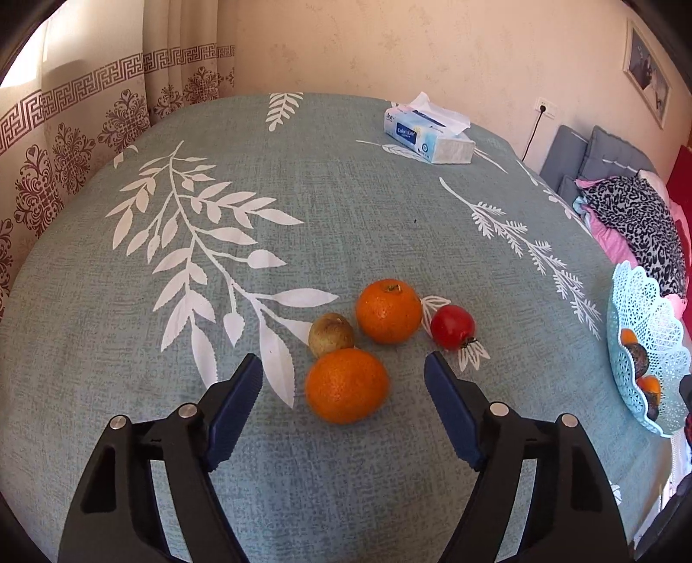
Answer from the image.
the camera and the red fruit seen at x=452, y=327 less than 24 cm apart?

Yes

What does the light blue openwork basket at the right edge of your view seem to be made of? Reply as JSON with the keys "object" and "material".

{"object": "light blue basket", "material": "plastic"}

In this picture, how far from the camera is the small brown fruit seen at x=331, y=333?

13.6 cm

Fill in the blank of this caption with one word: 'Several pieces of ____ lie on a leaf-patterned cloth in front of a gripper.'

Fruit

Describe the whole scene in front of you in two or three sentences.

Two orange citrus fruits, a small brown round fruit and a shiny red one sit together on a grey-green surface printed with white leaves, just beyond my two gripper fingers. A box of tissues stands towards the far edge, and a light blue basket holding more orange and brown items is on the right. Behind are a patterned curtain, a pale wall with a framed picture, and some cushions.

